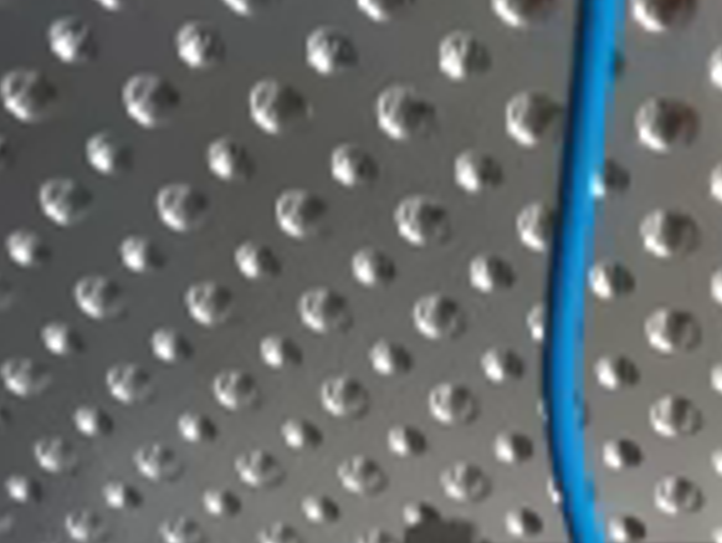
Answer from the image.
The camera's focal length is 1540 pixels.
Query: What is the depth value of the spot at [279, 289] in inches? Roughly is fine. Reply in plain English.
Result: I'd say 11 inches.
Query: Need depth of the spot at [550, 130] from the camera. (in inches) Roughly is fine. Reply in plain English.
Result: It's 9 inches away.
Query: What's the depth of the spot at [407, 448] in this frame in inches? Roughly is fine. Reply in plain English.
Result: That's 11 inches.
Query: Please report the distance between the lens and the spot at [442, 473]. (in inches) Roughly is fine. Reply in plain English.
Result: Around 11 inches.
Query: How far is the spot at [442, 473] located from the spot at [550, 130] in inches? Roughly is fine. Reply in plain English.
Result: 3 inches
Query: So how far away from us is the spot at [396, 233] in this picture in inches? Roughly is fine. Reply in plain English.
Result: It's 10 inches away.
